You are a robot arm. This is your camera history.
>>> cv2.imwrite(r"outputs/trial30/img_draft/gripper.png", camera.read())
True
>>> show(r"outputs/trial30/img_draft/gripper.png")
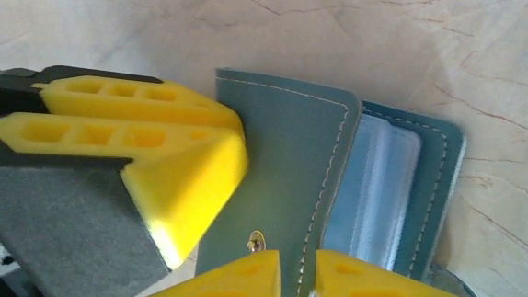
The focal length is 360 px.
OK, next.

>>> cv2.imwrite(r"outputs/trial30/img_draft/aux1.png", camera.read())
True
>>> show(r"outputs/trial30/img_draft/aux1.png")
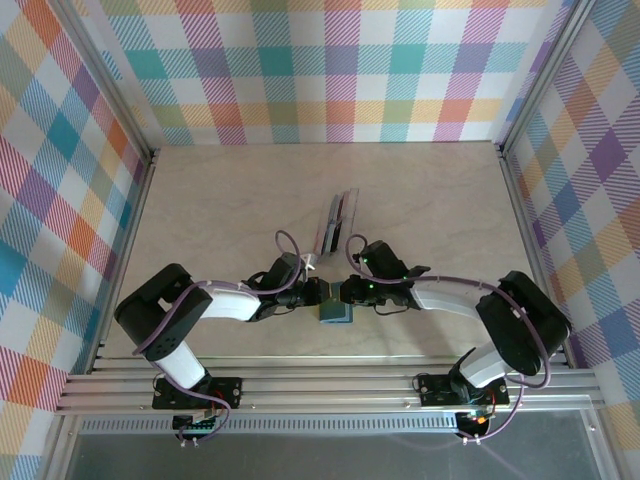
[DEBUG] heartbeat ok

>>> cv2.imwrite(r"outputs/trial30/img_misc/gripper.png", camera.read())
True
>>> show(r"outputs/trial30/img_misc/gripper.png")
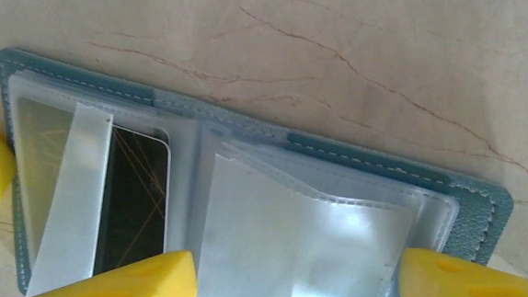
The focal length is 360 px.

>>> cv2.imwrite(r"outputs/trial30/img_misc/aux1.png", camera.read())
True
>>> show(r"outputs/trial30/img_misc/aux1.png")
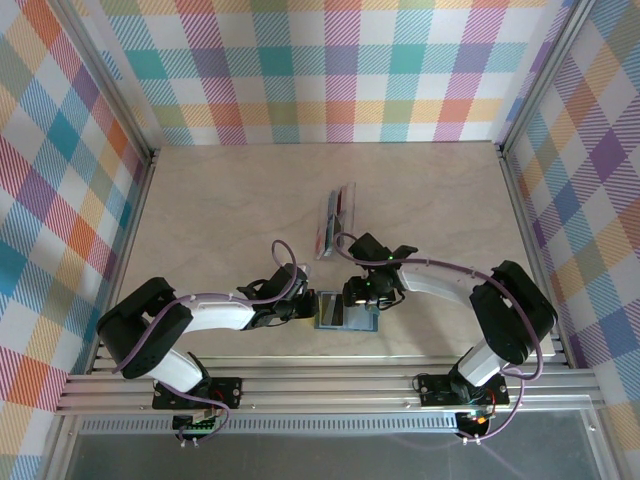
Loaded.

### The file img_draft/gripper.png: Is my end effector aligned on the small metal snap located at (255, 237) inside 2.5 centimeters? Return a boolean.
True

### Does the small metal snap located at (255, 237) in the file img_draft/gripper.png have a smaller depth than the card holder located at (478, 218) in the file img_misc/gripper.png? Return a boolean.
False

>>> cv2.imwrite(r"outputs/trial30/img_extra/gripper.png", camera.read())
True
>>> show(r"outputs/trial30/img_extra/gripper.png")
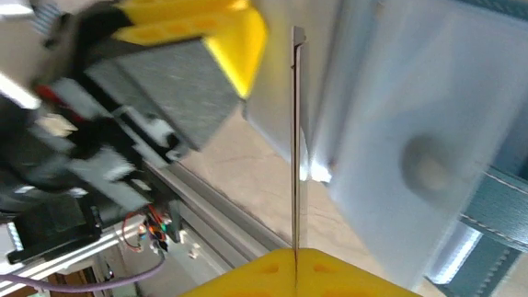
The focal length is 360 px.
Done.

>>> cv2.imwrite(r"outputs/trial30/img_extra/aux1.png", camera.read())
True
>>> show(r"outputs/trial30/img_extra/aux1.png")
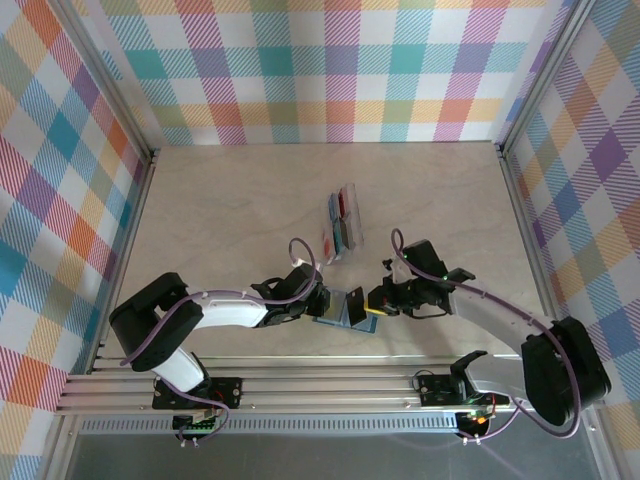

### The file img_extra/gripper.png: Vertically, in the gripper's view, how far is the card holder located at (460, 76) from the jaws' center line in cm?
up 3.9

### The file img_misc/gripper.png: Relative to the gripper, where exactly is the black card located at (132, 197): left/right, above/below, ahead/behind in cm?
left 5.1, then up 0.4, then forward 2.5

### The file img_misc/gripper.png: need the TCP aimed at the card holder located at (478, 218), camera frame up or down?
up

